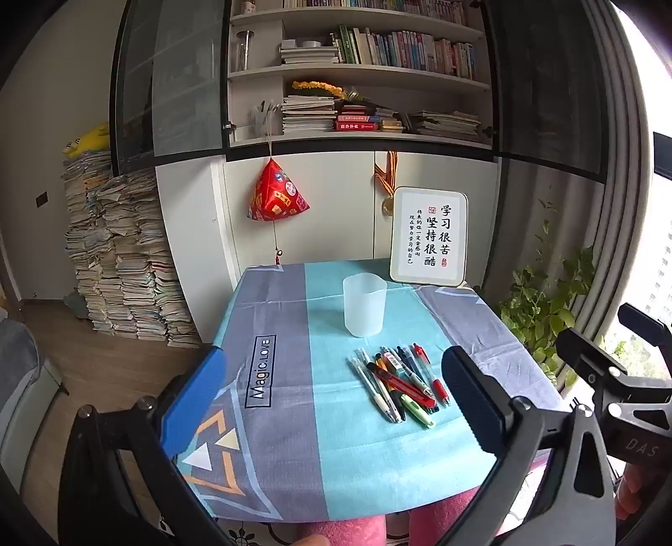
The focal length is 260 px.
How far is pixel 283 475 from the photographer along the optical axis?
9.12 inches

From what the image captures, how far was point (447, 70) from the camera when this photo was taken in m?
0.77

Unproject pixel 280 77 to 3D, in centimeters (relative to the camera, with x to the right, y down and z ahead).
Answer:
(-20.8, -71.4, 72.1)

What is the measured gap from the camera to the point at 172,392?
6.9 cm

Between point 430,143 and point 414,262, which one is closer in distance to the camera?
point 414,262

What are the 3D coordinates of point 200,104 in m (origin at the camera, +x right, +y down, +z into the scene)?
(-0.462, -0.573, 0.641)

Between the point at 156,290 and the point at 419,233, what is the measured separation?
45.19 inches

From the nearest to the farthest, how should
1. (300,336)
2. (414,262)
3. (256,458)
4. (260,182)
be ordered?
(256,458)
(300,336)
(414,262)
(260,182)

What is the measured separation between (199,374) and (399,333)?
42.5 cm

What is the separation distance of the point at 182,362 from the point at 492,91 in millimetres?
1825

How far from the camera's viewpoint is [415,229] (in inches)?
24.18

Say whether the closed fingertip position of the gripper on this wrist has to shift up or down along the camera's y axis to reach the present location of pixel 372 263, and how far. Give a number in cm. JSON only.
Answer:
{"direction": "up", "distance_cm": 6.4}

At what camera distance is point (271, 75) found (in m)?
0.71

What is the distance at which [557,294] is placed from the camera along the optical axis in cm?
59.7

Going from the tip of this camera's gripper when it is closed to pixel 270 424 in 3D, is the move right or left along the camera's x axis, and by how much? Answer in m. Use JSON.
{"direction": "left", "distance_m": 0.091}

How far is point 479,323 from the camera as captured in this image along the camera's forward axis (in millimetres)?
473

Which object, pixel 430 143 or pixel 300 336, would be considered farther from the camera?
pixel 430 143

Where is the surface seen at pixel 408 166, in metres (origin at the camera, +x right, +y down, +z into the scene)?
(0.250, -0.379, 0.832)

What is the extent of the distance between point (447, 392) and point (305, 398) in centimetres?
21.3

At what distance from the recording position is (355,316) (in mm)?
444

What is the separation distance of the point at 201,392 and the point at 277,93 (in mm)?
985

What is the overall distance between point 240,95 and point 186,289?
784mm

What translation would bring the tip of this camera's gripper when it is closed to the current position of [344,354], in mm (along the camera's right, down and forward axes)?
(12, 101, 293)

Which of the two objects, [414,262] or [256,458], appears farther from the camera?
[414,262]

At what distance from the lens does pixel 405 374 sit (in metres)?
0.36

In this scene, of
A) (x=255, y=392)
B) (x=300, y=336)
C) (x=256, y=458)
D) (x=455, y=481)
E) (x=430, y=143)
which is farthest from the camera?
(x=430, y=143)

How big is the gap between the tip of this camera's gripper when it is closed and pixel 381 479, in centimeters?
23.1
